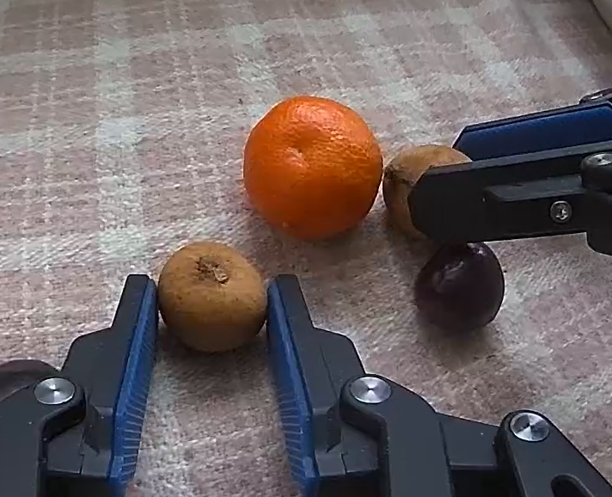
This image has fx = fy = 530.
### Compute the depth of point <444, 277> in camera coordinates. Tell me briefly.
Roughly 13 cm from the viewpoint.

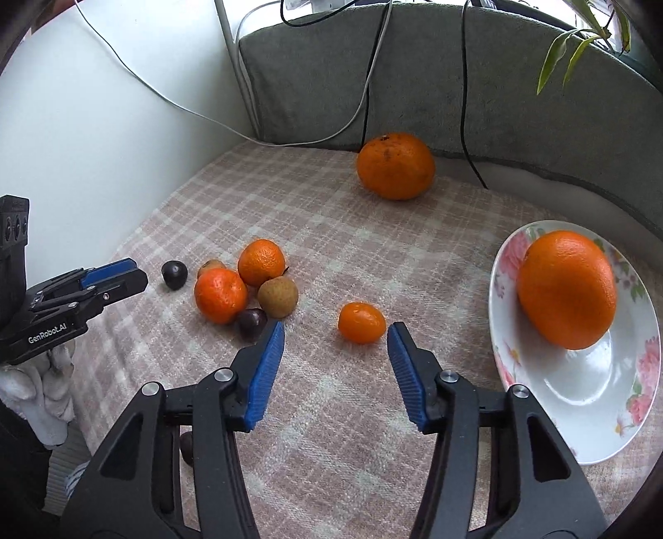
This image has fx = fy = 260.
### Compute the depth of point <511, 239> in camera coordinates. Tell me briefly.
Roughly 14 cm from the viewpoint.

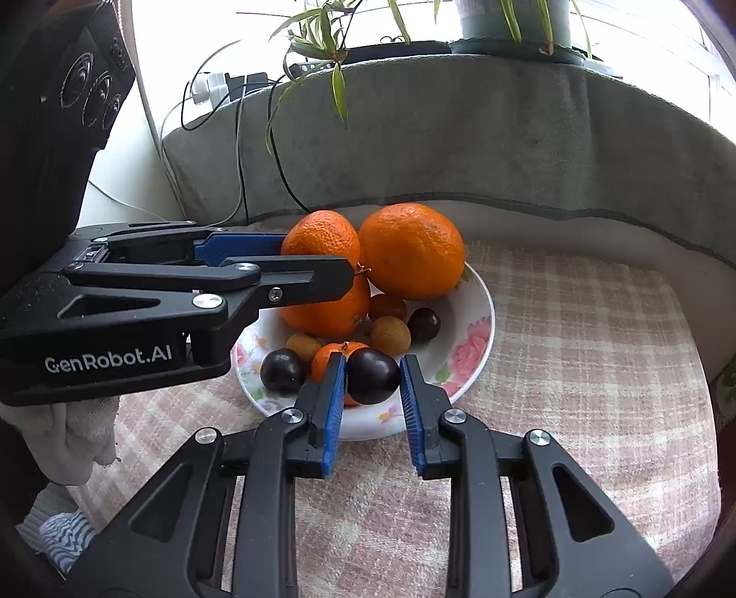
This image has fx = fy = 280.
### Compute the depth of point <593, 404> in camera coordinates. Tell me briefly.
Roughly 13 cm from the viewpoint.

